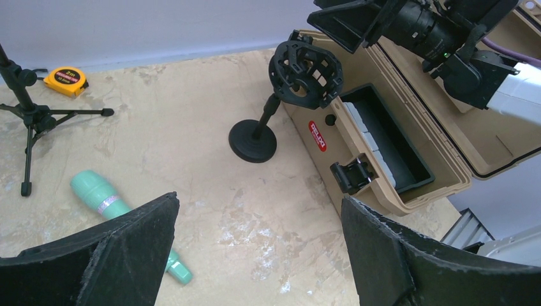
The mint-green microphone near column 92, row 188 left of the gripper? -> yes
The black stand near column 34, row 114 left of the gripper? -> yes
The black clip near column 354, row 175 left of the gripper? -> no
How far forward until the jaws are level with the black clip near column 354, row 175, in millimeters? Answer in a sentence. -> The approach depth from the fingertips to the black clip near column 354, row 175 is about 214 mm.
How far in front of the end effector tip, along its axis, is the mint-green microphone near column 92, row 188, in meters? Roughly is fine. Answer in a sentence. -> Along the tool axis, the mint-green microphone near column 92, row 188 sits beyond the tool tip by 0.16 m.
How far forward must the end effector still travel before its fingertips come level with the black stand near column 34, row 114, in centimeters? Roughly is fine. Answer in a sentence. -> In the pointing direction, the distance still to close between the jaws and the black stand near column 34, row 114 is 24 cm.
